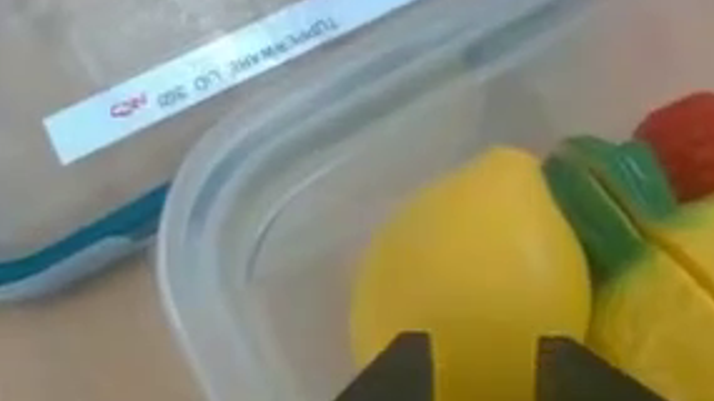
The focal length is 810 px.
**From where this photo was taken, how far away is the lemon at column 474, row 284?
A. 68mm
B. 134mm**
B. 134mm

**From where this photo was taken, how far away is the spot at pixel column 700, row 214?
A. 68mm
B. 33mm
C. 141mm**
C. 141mm

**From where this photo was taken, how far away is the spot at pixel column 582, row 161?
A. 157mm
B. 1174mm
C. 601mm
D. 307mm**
A. 157mm

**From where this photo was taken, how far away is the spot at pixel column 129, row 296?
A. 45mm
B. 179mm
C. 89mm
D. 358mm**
B. 179mm

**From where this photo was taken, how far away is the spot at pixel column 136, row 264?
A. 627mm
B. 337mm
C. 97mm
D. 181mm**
D. 181mm

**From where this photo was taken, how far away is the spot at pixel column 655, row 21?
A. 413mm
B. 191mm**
B. 191mm

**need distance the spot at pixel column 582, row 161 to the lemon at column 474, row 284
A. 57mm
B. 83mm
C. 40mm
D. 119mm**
C. 40mm

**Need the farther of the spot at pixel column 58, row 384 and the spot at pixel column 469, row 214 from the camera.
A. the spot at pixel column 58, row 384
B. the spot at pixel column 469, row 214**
A. the spot at pixel column 58, row 384

